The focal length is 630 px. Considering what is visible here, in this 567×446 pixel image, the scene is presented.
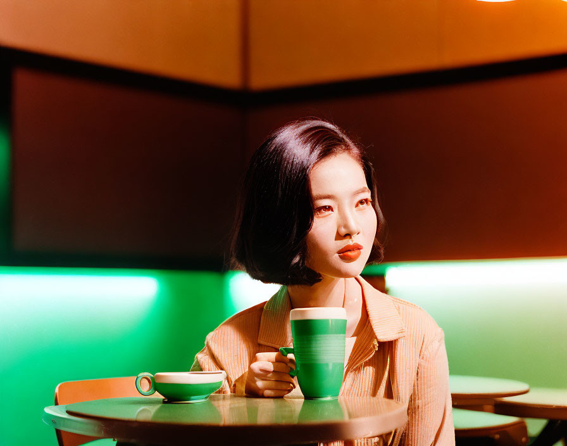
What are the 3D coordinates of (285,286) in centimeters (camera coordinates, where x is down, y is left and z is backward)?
(14, 0, -143)

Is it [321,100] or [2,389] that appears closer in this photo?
[2,389]

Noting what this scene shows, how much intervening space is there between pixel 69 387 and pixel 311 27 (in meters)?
2.28

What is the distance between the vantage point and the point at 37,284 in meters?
2.91

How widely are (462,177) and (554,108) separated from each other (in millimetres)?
503

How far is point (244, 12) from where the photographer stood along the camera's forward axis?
3.66m

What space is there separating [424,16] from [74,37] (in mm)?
1724

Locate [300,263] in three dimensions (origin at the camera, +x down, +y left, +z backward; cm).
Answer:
(8, -3, -127)

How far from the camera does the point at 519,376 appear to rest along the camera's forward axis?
287 cm

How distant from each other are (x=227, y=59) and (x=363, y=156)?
2.41m

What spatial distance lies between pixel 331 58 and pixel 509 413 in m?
1.98

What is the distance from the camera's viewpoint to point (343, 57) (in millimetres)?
3352

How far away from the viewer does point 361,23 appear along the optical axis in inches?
131

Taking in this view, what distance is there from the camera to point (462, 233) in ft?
9.87

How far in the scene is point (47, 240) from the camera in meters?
2.89

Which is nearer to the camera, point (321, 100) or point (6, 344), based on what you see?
point (6, 344)

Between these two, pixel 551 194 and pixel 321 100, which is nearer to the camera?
pixel 551 194

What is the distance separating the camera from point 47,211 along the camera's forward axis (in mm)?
2902

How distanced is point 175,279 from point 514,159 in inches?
71.8

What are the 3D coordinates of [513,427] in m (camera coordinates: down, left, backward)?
(0.83, -0.94, -2.59)

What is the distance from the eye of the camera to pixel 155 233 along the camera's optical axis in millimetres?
3295
